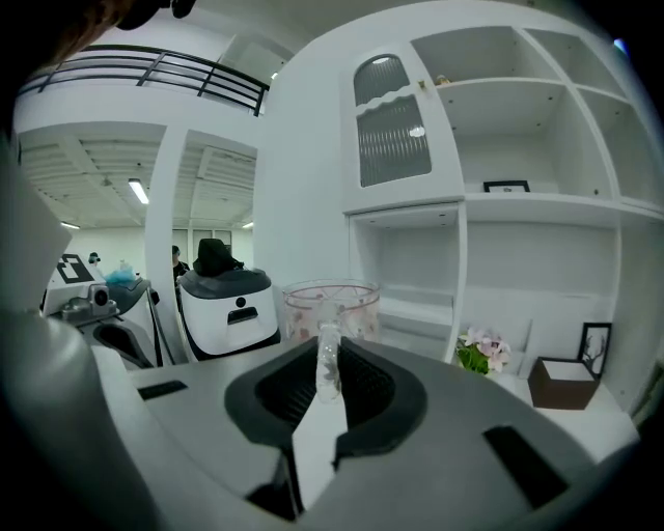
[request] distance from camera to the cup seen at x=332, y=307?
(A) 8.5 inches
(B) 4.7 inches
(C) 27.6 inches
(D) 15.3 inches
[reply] B
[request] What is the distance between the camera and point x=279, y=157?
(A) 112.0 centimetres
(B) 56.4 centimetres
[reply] A
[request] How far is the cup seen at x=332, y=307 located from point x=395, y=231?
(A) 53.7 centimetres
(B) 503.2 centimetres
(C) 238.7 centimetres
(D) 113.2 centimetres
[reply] A
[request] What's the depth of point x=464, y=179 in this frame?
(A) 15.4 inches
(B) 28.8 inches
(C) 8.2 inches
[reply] A
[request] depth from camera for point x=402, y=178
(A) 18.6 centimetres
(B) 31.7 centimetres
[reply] B
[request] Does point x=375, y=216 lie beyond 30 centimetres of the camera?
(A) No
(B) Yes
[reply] B
